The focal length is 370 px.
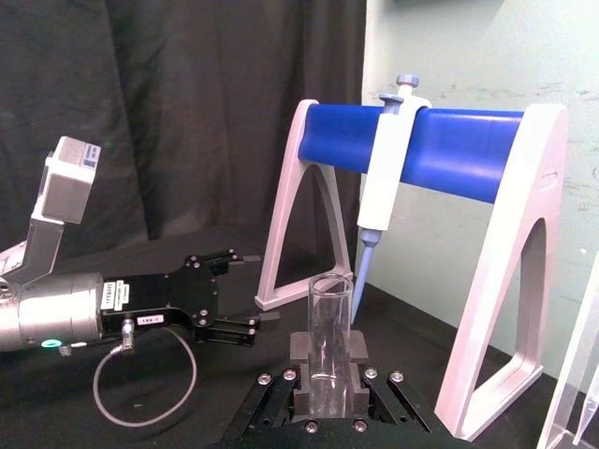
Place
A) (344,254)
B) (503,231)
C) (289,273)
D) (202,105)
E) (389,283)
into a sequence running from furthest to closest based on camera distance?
(389,283) → (202,105) → (289,273) → (344,254) → (503,231)

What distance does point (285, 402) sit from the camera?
12.6cm

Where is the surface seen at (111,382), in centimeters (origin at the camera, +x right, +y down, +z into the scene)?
(-19.4, 16.4, 38.0)

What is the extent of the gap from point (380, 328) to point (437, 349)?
0.239ft

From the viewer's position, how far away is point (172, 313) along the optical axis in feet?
1.049

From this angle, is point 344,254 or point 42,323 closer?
point 42,323

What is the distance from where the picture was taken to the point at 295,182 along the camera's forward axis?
480 millimetres

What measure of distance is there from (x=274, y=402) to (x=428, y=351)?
0.363 metres

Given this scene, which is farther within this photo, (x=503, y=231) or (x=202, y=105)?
(x=202, y=105)

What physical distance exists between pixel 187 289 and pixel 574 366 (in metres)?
0.311

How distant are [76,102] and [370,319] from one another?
57.0cm

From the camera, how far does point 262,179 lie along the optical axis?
2.744 feet

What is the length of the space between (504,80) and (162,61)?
23.75 inches

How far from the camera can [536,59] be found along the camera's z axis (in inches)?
23.05

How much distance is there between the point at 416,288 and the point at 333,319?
0.816 m

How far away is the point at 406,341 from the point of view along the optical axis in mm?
450

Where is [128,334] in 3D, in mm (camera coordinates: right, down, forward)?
(-138, 89, 297)

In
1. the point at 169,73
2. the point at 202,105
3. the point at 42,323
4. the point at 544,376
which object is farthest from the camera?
the point at 202,105

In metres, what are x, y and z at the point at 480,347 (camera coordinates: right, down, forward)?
(0.136, 0.091, 0.273)

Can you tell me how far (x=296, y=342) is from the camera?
150 mm

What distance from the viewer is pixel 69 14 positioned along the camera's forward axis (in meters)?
0.549

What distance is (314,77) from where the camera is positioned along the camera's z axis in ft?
2.608

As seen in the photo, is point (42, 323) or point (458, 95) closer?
point (42, 323)
